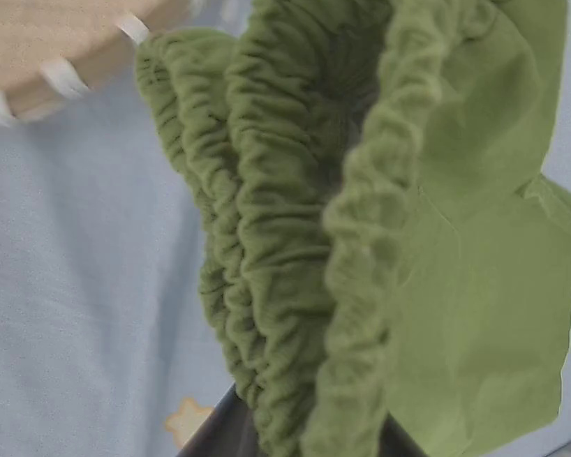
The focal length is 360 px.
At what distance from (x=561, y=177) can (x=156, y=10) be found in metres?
0.44

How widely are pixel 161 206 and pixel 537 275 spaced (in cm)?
35.8

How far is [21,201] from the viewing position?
0.539ft

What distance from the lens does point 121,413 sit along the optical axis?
0.20 meters

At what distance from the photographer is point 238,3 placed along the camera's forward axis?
0.617ft

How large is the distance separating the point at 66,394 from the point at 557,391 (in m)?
0.54

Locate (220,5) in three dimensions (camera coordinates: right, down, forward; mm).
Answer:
(-39, -128, 184)

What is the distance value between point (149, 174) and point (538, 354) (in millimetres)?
433

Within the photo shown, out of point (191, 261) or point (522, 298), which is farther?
point (522, 298)

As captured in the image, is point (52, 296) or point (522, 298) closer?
point (52, 296)

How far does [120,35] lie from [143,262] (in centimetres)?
12.3

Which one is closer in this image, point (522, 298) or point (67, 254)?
point (67, 254)

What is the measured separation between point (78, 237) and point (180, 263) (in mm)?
57

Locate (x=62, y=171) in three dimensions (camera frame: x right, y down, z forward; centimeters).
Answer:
(-11.7, -2.8, 17.1)

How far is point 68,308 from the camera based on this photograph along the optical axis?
0.591 feet

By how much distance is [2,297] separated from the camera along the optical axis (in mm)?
165

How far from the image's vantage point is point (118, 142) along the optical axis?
179 millimetres

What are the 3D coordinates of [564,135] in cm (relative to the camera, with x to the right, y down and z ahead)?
(33.3, -10.4, 35.2)

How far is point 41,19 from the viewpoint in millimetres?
148

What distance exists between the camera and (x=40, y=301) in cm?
17.4

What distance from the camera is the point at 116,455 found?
0.648ft
